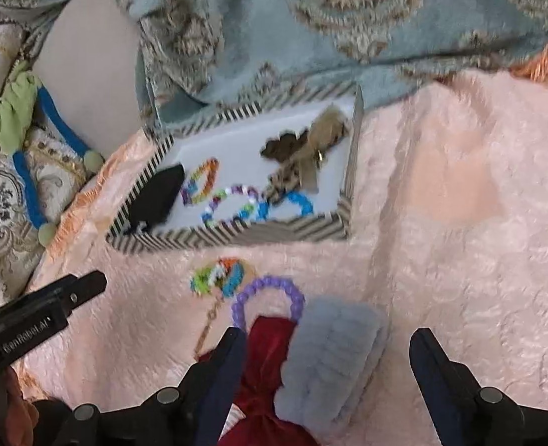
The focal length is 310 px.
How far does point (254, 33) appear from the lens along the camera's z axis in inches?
17.59

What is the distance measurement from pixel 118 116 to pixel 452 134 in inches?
30.90

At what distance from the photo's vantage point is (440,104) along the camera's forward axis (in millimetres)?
297

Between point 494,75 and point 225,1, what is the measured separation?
0.417m

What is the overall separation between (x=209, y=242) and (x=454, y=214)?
0.234 meters

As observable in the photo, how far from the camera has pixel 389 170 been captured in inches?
11.26

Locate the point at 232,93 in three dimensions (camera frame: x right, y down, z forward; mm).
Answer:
(-80, -233, 520)

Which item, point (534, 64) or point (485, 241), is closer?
point (485, 241)

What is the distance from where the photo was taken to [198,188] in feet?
1.339

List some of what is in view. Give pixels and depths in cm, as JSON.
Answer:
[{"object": "dark red bow", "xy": [266, 401], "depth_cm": 16.9}, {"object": "grey fluffy scrunchie", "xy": [329, 363], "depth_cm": 15.1}]

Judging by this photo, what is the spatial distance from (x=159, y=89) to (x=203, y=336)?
488 millimetres

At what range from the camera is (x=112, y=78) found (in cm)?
64.1

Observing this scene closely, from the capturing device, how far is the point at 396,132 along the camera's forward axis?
32.0 centimetres

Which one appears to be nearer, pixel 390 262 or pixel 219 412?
pixel 219 412

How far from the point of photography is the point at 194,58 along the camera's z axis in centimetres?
51.6

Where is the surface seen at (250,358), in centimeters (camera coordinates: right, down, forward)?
(-1.8, 8.8, 19.0)

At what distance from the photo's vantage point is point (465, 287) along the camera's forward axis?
17.6 centimetres

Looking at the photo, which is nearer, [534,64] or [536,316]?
[536,316]
